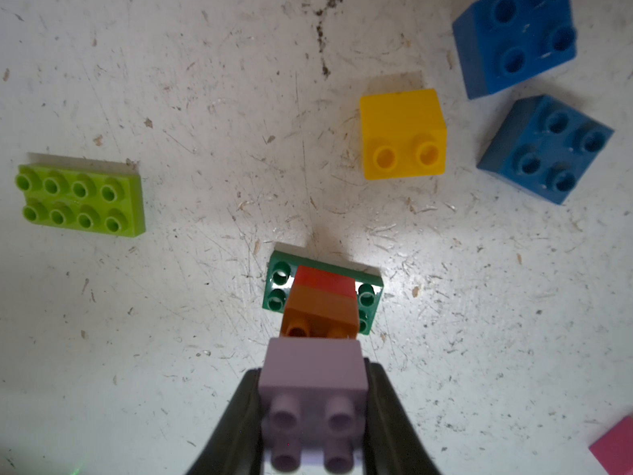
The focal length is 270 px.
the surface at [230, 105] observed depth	13.7 cm
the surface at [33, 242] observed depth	16.5 cm
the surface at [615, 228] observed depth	14.5 cm
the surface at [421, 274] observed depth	15.7 cm
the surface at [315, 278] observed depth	13.9 cm
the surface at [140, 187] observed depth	15.0 cm
